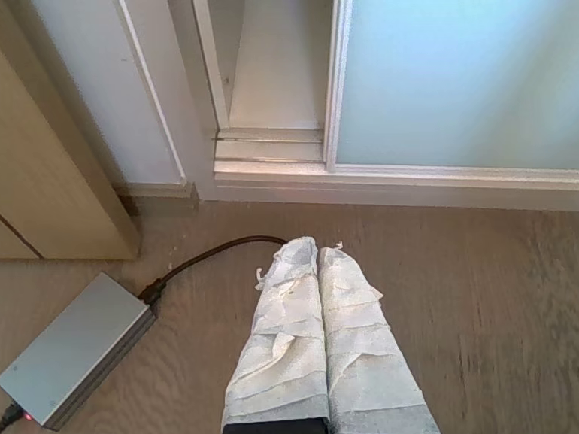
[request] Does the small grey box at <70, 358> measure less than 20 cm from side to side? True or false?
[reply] True.
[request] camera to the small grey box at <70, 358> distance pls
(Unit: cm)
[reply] 68.3 cm or so.
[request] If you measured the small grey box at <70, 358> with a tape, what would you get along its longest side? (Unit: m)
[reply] That's around 0.207 m.
